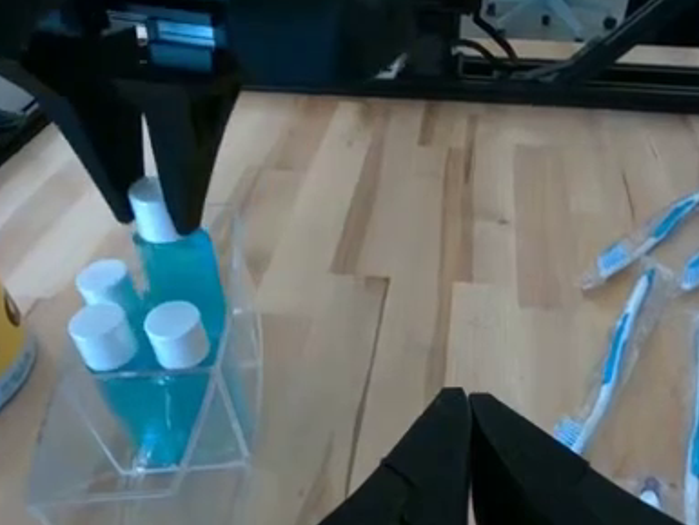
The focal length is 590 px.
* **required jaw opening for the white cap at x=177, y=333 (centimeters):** 2.0
